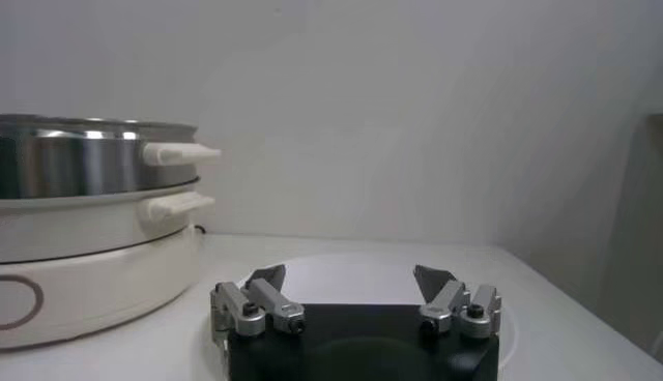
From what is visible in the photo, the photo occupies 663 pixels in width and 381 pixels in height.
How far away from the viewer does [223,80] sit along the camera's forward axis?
706 millimetres

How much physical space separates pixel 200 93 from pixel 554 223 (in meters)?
0.777

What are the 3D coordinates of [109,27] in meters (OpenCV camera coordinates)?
(-0.473, -0.349, 0.712)

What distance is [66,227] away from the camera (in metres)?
0.319

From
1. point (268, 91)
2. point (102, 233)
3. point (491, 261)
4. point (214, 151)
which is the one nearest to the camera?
point (102, 233)

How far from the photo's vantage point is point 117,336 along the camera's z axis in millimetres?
347

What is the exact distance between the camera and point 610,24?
2.023ft

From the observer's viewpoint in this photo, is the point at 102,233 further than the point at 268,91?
No

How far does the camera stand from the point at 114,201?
13.38 inches

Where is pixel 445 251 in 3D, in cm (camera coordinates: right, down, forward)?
(21.7, 11.1, 67.4)

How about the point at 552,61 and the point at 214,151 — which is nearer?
the point at 214,151

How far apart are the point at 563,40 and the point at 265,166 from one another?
61.9cm

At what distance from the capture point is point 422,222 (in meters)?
0.717

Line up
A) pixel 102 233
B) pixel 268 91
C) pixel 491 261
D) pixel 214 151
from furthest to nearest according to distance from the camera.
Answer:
pixel 268 91
pixel 491 261
pixel 214 151
pixel 102 233

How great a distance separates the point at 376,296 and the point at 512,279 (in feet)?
0.831

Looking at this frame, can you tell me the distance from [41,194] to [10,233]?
0.145 ft

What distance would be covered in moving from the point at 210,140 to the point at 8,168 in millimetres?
448

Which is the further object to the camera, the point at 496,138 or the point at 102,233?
the point at 496,138

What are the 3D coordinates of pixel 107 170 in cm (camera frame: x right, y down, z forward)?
(-22.1, -2.3, 33.0)

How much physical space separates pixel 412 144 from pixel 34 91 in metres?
0.837

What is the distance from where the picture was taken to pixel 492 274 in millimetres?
558

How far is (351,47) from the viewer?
669mm

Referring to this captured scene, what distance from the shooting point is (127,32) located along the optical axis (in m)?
0.709
